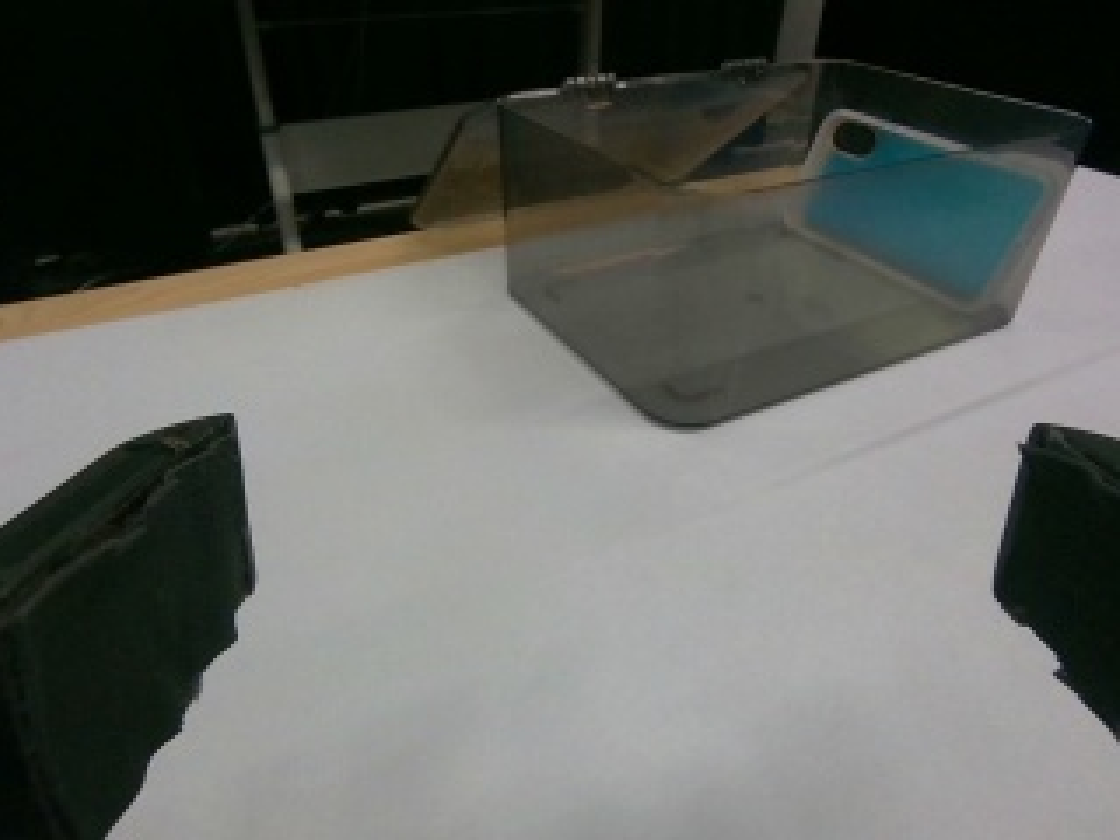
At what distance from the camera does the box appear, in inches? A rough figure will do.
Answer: 11 inches
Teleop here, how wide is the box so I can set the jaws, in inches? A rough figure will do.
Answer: 10 inches
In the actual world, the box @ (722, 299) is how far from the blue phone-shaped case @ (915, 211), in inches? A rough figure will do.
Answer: 4 inches
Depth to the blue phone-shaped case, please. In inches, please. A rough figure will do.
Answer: 12 inches
